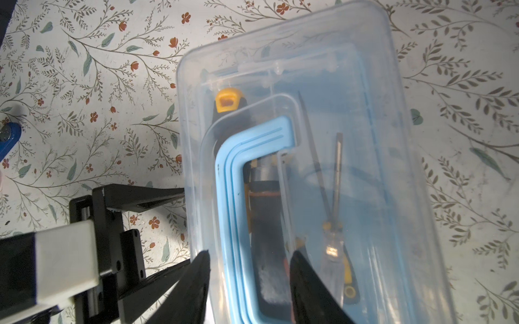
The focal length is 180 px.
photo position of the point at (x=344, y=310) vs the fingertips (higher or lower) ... lower
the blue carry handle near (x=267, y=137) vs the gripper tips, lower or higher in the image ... higher
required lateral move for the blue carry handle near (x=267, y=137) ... right
